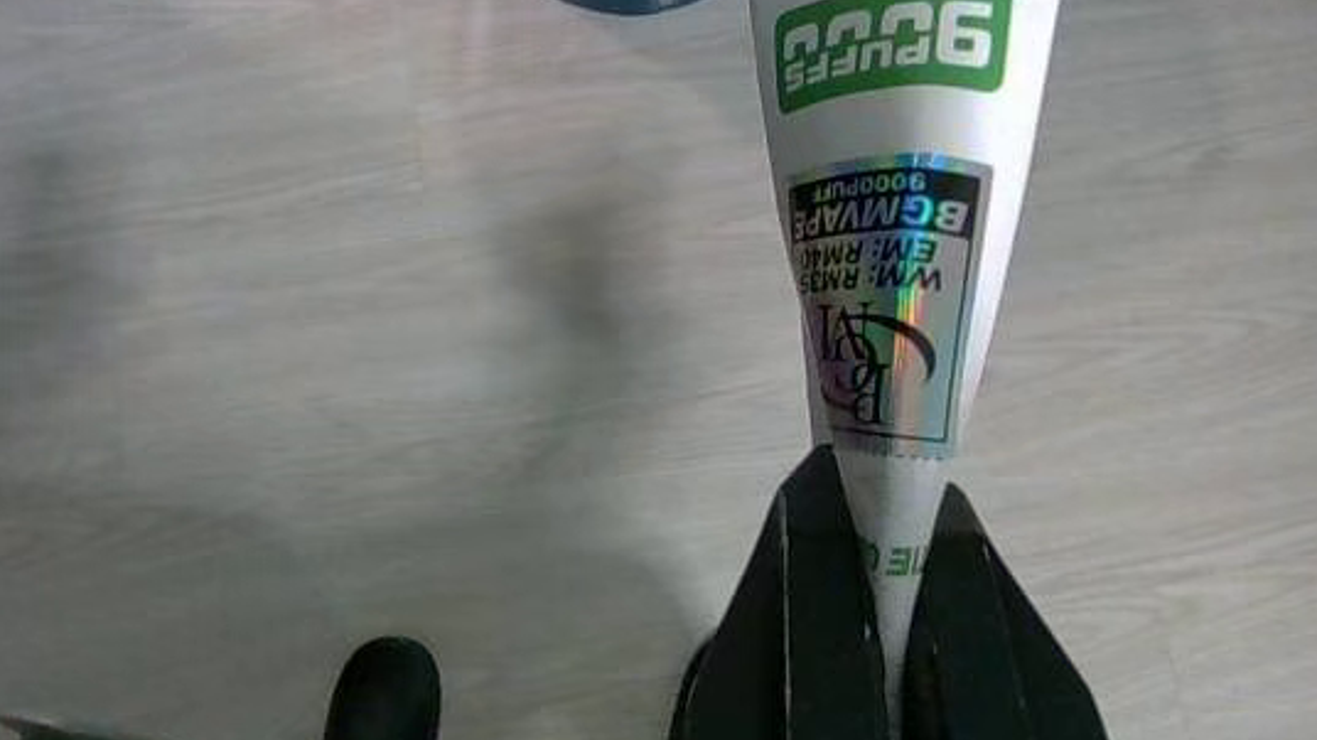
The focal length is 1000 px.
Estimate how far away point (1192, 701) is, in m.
0.65
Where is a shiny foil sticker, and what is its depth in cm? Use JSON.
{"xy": [883, 229], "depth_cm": 7.1}
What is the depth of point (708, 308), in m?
0.72
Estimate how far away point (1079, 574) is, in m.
0.67
